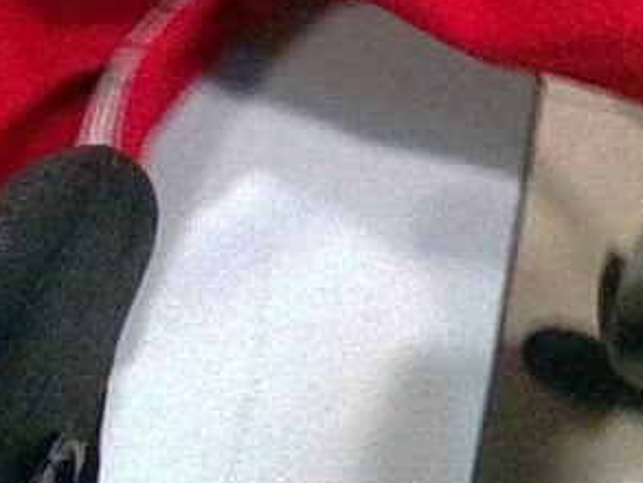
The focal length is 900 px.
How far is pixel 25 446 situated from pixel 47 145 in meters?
0.12

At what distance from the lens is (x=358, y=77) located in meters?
0.18

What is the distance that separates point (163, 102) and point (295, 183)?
0.03 meters

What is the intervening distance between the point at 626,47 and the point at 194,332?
0.09 m

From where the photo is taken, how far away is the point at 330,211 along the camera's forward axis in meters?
0.18

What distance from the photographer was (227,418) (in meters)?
0.16

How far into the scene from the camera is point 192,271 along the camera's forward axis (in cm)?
17.3

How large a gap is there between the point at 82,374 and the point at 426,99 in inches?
4.53

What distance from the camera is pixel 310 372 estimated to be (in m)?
0.17

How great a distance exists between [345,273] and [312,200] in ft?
0.05

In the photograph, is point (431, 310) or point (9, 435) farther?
point (431, 310)

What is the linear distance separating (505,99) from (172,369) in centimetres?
8.4

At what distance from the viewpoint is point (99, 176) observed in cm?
8.9

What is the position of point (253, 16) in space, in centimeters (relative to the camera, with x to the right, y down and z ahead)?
(-1.5, -4.8, 18.8)

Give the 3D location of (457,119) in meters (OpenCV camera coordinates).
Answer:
(0.028, -0.025, 0.180)

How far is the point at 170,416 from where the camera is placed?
0.16 m

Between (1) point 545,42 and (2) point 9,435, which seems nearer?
(2) point 9,435

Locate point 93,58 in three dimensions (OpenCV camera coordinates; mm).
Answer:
(-47, -38, 181)

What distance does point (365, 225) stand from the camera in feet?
0.57

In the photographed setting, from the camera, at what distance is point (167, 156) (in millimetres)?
180
